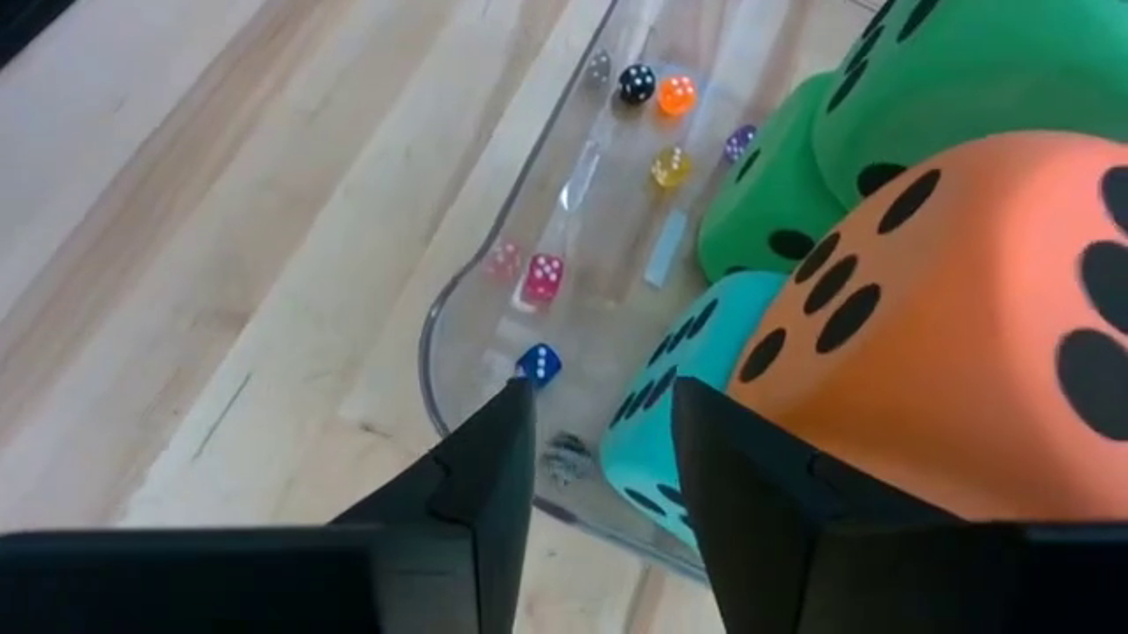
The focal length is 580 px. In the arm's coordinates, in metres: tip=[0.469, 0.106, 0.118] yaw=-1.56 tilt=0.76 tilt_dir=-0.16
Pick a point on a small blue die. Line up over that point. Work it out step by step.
Small blue die: pixel (538, 363)
Going straight down, the gripper lands at: (535, 486)
Error right in the picture ≈ 0.000 m
Error up in the picture ≈ 0.047 m
Picture right, in the arm's axes = (cos(yaw), sin(yaw)) = (cos(-1.56), sin(-1.56)) = (0.011, -1.000)
Picture up, in the arm's axes = (-sin(yaw), cos(yaw)) = (1.000, 0.011)
Move = error right * picture right + error up * picture up = 0.000 * (0.011, -1.000) + 0.047 * (1.000, 0.011) = (0.047, 0.001) m
Target = tip + move = (0.469, 0.106) + (0.047, 0.001) = (0.516, 0.107) m
Distance to move = sqrt(0.047^2 + 0.001^2) = 0.047 m
Lined up already (within 0.02 m)? 0.047 >= 0.02, so no
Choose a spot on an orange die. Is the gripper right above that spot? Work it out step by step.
Orange die: pixel (935, 360)
Going straight down, the gripper lands at: (535, 486)
Error right in the picture ≈ 0.044 m
Error up in the picture ≈ 0.004 m
Picture right, in the arm's axes = (cos(yaw), sin(yaw)) = (cos(-1.56), sin(-1.56)) = (0.011, -1.000)
Picture up, in the arm's axes = (-sin(yaw), cos(yaw)) = (1.000, 0.011)
Move = error right * picture right + error up * picture up = 0.044 * (0.011, -1.000) + 0.004 * (1.000, 0.011) = (0.004, -0.044) m
Target = tip + move = (0.469, 0.106) + (0.004, -0.044) = (0.473, 0.062) m
Distance to move = sqrt(0.004^2 + (-0.044)^2) = 0.044 m
Lined up (within 0.02 m)? 0.044 >= 0.02, so no
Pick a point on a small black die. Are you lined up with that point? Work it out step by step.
Small black die: pixel (637, 80)
Going straight down, the gripper lands at: (535, 486)
Error right in the picture ≈ 0.046 m
Error up in the picture ≈ 0.195 m
Picture right, in the arm's axes = (cos(yaw), sin(yaw)) = (cos(-1.56), sin(-1.56)) = (0.011, -1.000)
Picture up, in the arm's axes = (-sin(yaw), cos(yaw)) = (1.000, 0.011)
Move = error right * picture right + error up * picture up = 0.046 * (0.011, -1.000) + 0.195 * (1.000, 0.011) = (0.196, -0.044) m
Target = tip + move = (0.469, 0.106) + (0.196, -0.044) = (0.665, 0.062) m
Distance to move = sqrt(0.196^2 + (-0.044)^2) = 0.201 m
Lined up (within 0.02 m)? 0.201 >= 0.02, so no
